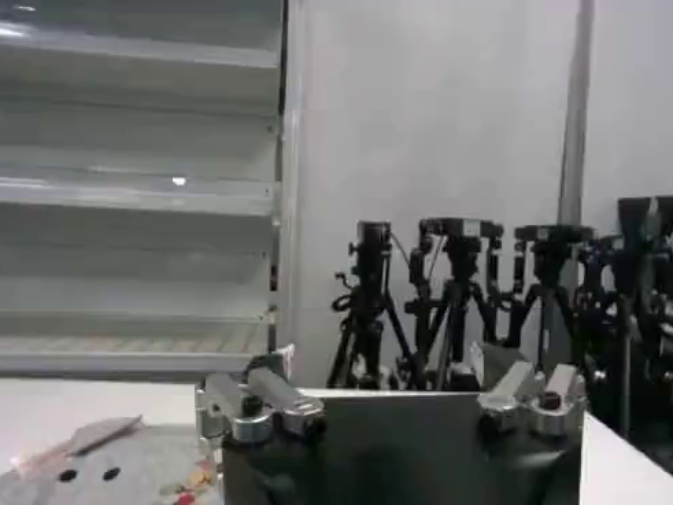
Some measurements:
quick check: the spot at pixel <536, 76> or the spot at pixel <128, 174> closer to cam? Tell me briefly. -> The spot at pixel <128, 174>, it seems.
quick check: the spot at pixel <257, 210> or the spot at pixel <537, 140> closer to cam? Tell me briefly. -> The spot at pixel <257, 210>, it seems.
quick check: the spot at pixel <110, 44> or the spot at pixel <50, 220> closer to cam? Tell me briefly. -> The spot at pixel <110, 44>, it seems.
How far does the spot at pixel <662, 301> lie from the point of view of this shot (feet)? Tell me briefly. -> About 4.0 feet from the camera.
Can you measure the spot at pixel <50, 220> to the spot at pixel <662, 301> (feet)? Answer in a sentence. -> The distance is about 5.9 feet.
